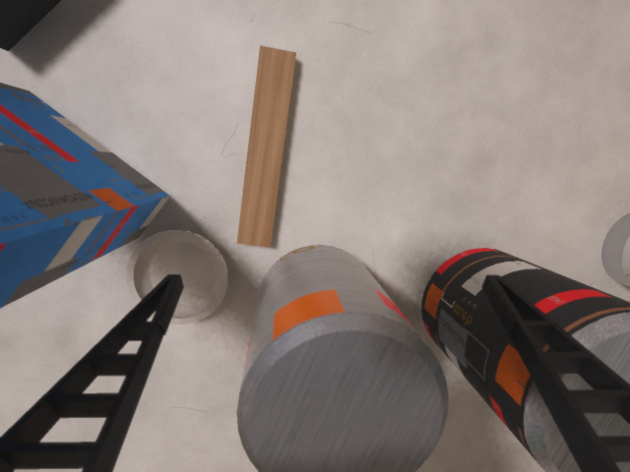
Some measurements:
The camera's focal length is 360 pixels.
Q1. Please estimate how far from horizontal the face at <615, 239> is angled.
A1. about 90°

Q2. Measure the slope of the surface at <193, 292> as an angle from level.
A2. about 0°

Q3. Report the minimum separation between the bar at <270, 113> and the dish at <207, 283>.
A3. about 1.1 centimetres

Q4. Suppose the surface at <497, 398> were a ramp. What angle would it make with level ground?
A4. about 90°

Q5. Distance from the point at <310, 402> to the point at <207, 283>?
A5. about 12.0 centimetres

